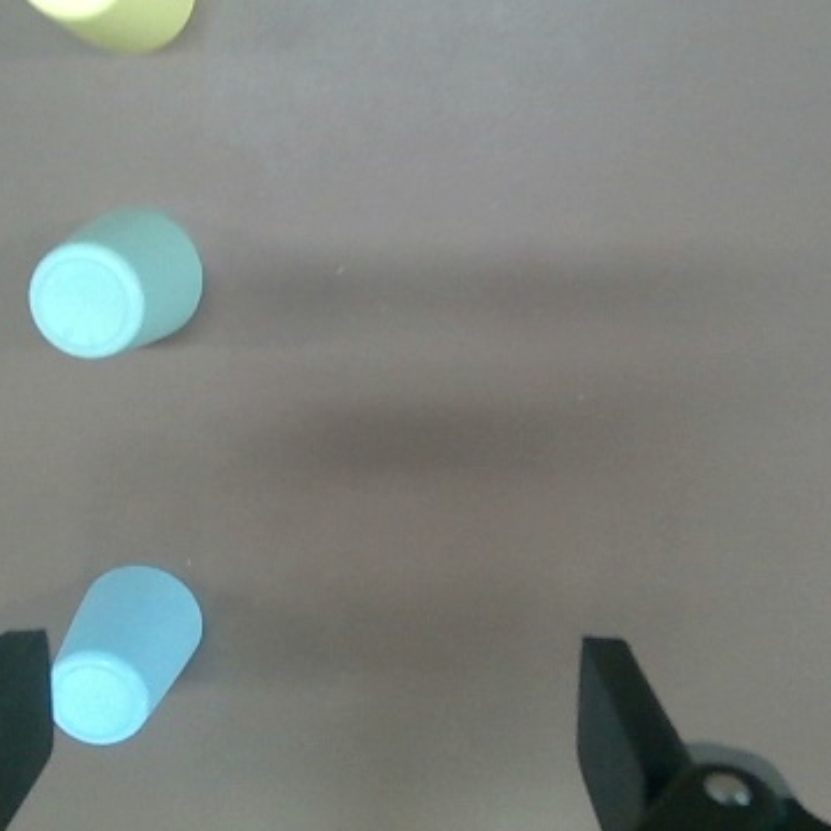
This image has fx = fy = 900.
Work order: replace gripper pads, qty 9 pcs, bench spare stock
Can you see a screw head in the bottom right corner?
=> Yes, there's a shiny screw head there.
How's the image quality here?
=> It's a bit soft and grainy, with dim, diffuse lighting on the surface.
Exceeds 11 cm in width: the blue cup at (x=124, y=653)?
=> no
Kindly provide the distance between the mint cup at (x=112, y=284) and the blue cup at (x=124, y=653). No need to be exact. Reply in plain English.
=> The blue cup at (x=124, y=653) lies at a distance from the mint cup at (x=112, y=284) of about 20 cm.
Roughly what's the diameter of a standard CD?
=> About 12 cm
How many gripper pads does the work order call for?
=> It calls for 9 pcs.
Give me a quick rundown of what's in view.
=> Three cup-like objects, yellow-green, teal and light blue, stand along the left side of a plain grey-brown surface, with the yellow-green one cut off at the top. Black gripper fingers show at the bottom left and bottom right. The rest of the surface is mostly empty.
